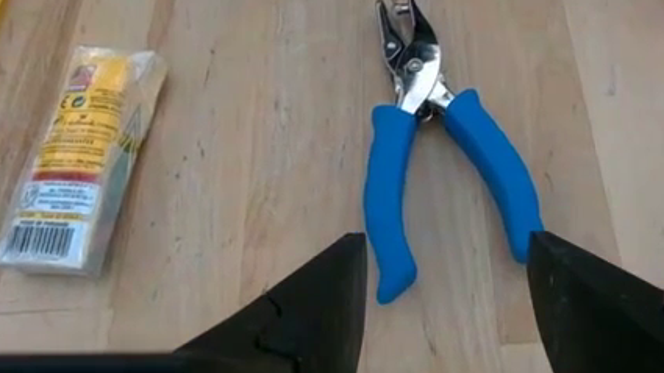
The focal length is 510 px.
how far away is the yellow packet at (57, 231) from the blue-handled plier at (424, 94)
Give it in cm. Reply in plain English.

Measured point to point, the blue-handled plier at (424, 94) and the yellow packet at (57, 231) are 14.5 cm apart.

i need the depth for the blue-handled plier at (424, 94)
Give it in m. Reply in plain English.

The distance between the lens and the blue-handled plier at (424, 94) is 0.204 m.

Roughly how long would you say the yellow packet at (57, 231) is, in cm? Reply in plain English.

The longest side of the yellow packet at (57, 231) is approximately 9.4 cm.

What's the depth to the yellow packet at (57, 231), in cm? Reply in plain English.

The distance between the lens and the yellow packet at (57, 231) is 18.1 cm.

